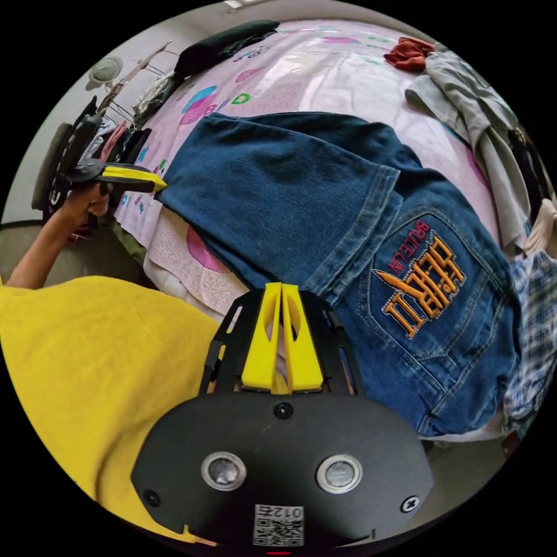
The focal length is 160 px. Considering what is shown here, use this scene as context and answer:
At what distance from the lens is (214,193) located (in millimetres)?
239

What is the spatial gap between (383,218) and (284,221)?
12.9cm

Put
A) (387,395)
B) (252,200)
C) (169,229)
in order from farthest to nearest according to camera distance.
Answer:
(169,229), (252,200), (387,395)

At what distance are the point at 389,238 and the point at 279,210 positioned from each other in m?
0.150

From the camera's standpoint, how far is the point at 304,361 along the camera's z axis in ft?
0.220

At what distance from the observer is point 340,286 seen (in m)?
0.183

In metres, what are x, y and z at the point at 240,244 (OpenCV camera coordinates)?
(-0.056, -0.060, 0.233)

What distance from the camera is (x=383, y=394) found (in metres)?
0.161

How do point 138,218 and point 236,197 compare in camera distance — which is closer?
point 236,197

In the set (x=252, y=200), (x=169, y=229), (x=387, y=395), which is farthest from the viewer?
(x=169, y=229)

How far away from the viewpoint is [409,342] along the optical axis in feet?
0.532

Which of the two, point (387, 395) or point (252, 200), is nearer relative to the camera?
point (387, 395)

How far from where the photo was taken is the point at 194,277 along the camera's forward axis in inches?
11.80

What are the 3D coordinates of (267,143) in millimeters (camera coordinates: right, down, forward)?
(-17, -227, 202)

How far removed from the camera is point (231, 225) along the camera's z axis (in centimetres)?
23.5

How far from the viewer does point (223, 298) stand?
280 mm

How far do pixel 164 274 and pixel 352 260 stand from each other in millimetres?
402

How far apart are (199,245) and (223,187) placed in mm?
121

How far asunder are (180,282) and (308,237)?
0.941ft

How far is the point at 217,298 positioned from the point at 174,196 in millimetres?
223

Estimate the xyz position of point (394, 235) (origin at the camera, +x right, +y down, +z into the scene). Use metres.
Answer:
(0.145, -0.061, 0.169)

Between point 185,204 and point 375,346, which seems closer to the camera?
point 375,346

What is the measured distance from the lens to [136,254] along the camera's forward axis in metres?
0.422
